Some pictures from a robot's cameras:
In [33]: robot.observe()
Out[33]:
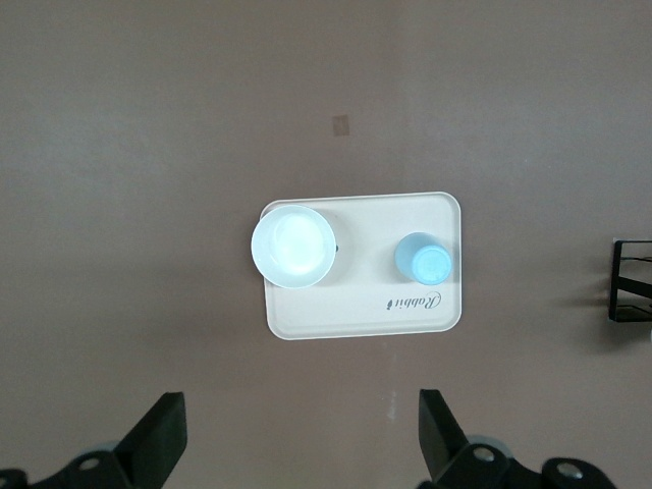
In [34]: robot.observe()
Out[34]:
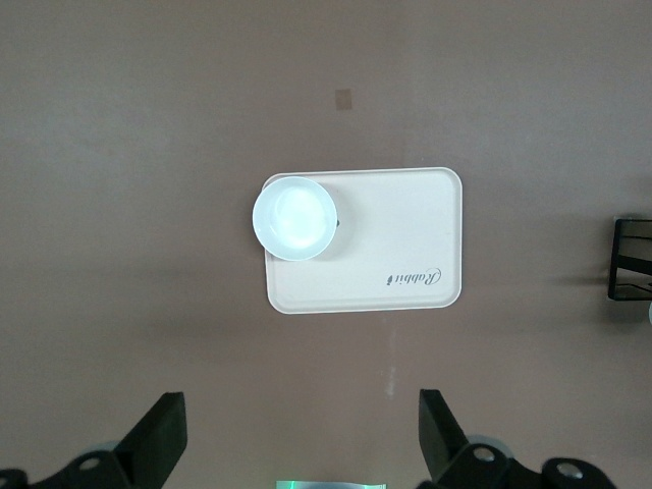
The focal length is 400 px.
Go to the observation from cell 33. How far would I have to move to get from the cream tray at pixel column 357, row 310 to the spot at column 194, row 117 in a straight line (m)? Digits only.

0.39

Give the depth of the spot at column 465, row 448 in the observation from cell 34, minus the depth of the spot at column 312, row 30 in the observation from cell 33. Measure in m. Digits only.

-0.46

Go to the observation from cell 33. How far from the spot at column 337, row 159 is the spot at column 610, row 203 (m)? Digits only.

0.43

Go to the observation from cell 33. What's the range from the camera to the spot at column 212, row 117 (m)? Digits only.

0.58

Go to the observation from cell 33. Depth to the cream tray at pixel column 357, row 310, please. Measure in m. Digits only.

0.63

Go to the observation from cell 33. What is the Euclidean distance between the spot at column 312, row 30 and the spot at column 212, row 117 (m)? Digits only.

0.19

